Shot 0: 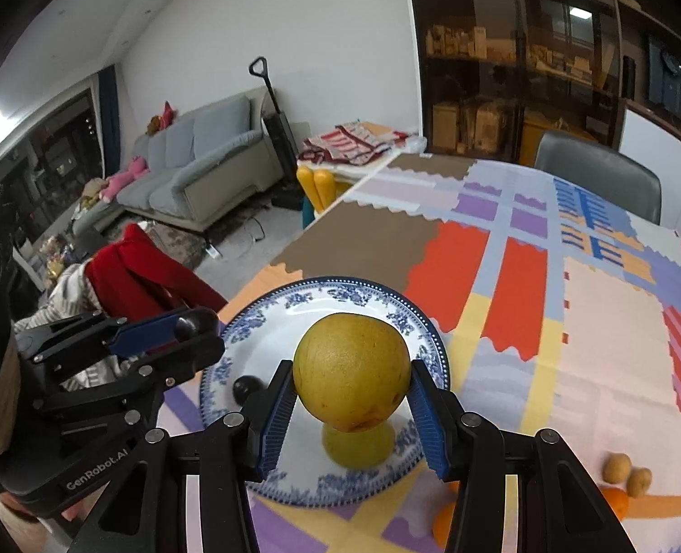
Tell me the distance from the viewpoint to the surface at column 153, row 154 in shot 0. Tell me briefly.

Roughly 254.9 centimetres from the viewpoint.

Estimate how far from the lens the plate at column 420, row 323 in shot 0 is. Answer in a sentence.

I'd say 23.8 centimetres.

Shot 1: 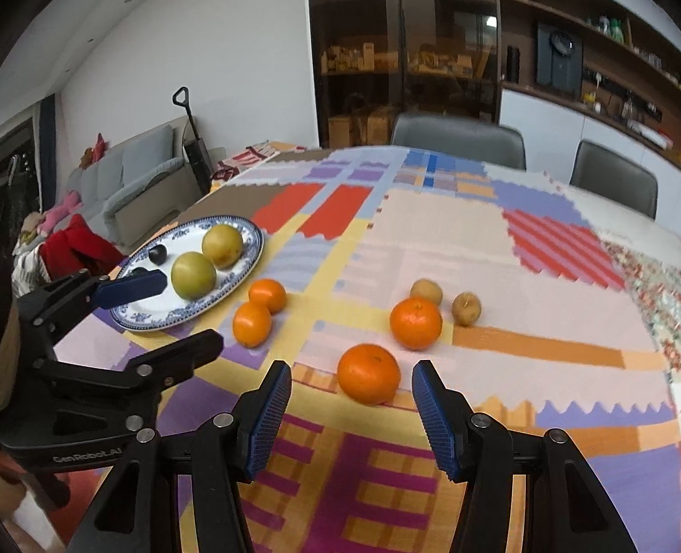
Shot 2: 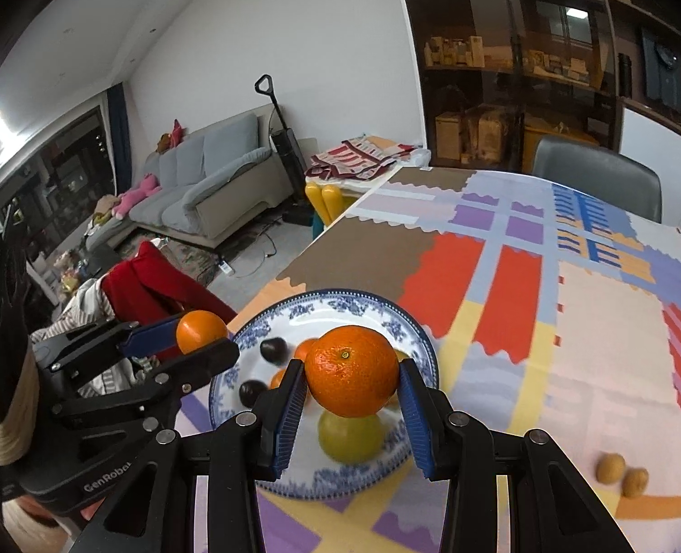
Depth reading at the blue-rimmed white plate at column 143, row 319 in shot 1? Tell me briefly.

23.3 centimetres.

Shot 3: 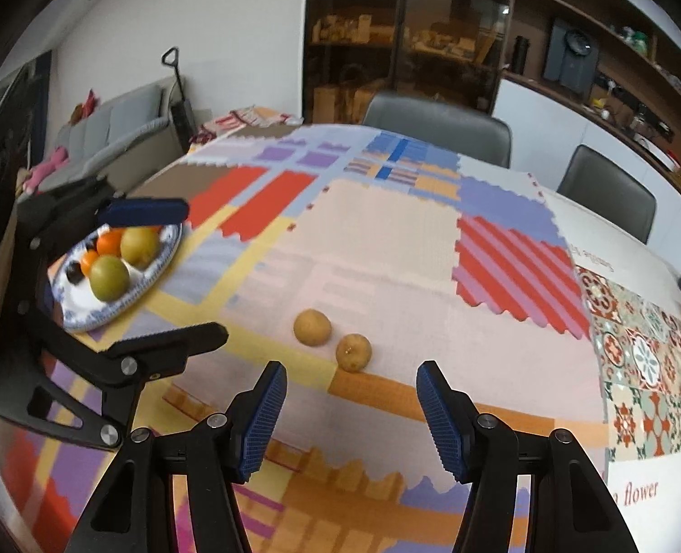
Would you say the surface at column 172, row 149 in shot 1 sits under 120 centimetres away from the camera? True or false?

False

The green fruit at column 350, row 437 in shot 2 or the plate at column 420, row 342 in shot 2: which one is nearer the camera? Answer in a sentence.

The green fruit is in front.

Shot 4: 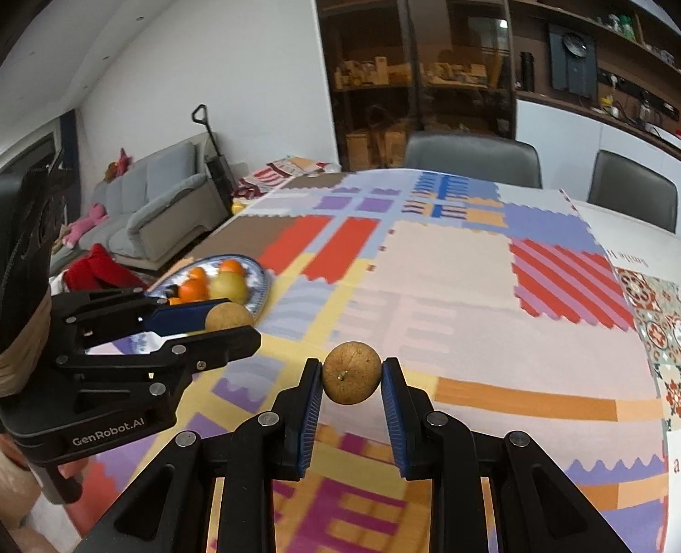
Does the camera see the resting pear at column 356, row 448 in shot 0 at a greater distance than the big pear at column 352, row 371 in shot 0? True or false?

True

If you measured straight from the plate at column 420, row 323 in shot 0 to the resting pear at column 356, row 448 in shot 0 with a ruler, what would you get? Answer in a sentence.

It comes to 12.7 centimetres.

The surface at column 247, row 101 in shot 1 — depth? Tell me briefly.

Estimated at 152.6 centimetres.

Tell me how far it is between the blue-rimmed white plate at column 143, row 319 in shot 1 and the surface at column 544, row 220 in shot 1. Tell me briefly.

Best guess: 56.4 centimetres.

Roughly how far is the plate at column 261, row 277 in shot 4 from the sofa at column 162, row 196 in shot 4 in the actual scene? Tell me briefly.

Just about 177.5 centimetres.

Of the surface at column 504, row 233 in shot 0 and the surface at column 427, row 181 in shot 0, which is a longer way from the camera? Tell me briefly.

The surface at column 427, row 181 in shot 0, by depth.

